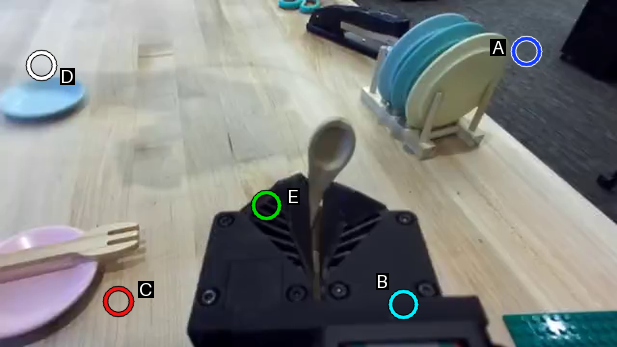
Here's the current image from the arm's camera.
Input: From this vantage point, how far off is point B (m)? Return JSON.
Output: {"value_m": 0.102}
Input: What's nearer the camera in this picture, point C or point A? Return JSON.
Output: {"value": "point C"}
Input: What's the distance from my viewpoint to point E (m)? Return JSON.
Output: {"value_m": 0.159}
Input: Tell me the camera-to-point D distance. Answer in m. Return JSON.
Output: {"value_m": 0.447}
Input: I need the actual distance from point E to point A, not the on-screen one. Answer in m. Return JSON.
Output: {"value_m": 3.068}
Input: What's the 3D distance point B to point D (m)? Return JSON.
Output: {"value_m": 0.534}
